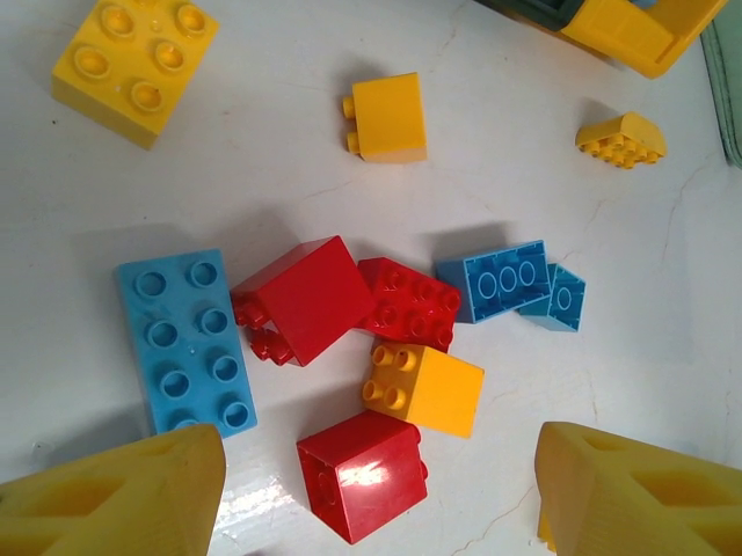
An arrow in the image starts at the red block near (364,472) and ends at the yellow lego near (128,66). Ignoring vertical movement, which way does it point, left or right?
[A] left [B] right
A
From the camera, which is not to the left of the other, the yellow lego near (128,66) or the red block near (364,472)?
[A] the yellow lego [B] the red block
B
